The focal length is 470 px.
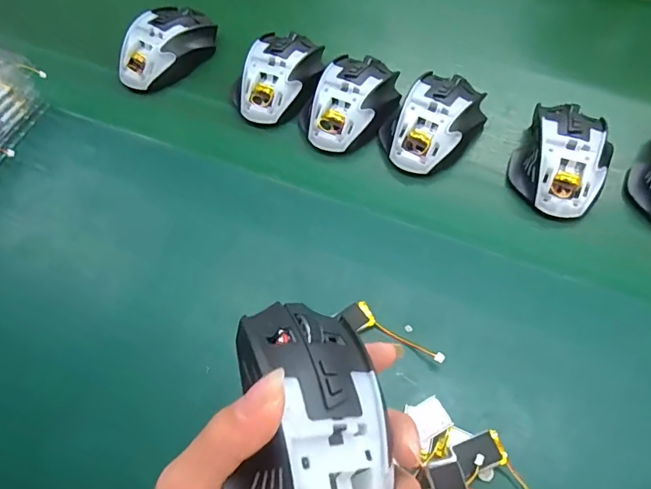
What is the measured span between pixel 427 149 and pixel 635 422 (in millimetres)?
247

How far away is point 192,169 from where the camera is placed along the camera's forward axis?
1.393ft

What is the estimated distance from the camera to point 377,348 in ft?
0.80

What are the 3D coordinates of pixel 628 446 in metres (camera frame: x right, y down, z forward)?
(0.189, 0.126, 0.293)

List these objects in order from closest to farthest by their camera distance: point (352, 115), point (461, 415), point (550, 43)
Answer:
point (461, 415) < point (352, 115) < point (550, 43)

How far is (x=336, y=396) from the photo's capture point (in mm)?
188

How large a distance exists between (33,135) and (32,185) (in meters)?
0.06

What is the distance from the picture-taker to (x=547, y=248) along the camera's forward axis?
376 millimetres

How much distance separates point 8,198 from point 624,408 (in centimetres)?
51.3

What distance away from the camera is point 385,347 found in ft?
0.81

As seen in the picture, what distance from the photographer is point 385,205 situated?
0.40 meters

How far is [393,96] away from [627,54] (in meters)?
0.42

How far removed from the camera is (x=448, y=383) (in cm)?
31.8

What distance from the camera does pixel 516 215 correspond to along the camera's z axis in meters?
0.39

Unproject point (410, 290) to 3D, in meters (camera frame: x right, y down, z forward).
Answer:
(0.064, 0.034, 0.352)

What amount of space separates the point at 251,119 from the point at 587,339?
0.34 meters

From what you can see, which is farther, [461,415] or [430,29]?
[430,29]

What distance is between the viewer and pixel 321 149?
0.42 meters

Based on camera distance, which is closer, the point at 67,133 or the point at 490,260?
the point at 490,260

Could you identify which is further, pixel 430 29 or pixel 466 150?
pixel 430 29

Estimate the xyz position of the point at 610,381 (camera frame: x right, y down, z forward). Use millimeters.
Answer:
(193, 93, 319)

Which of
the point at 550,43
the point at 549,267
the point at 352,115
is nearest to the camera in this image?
the point at 549,267

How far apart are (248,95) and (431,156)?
180 mm
